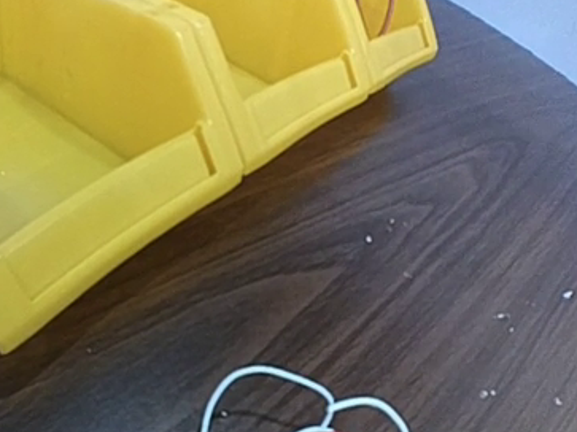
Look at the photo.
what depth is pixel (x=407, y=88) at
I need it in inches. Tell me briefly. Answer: 15.4 in from the camera.
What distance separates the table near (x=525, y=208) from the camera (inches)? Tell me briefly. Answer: Approximately 12.6 in.
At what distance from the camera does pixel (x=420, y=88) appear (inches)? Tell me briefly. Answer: Its depth is about 15.8 in.
